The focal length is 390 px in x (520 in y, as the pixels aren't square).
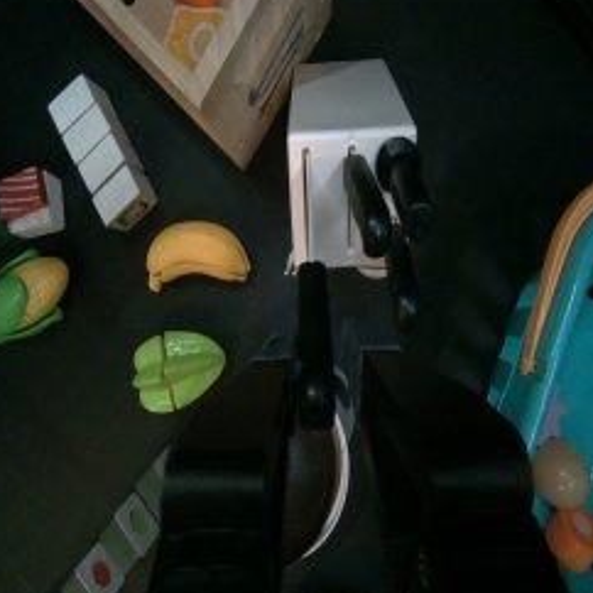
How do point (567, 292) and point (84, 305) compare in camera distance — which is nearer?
point (567, 292)

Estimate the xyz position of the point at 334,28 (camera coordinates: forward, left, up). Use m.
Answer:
(0.336, -0.033, 0.177)

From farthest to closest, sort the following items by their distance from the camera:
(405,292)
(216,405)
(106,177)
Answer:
(106,177)
(405,292)
(216,405)

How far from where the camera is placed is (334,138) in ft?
0.680

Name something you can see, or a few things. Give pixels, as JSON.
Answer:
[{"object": "cleaver", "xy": [312, 329]}]

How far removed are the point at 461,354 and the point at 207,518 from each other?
1.011 ft

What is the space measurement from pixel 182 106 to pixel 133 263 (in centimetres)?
11.5

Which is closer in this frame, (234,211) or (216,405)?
(216,405)

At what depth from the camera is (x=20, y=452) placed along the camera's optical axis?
369 mm

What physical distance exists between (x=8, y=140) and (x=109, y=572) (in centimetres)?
31.5

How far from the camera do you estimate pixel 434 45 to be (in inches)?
12.97

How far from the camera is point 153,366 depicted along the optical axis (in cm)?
32.2

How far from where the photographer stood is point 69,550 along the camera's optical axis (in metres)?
0.368

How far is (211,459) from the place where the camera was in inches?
2.95

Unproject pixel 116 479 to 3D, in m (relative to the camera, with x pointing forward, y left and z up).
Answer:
(0.363, 0.169, -0.129)

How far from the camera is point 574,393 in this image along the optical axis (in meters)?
0.325

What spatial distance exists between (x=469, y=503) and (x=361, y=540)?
30.5 centimetres

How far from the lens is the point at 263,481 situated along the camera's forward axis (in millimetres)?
72
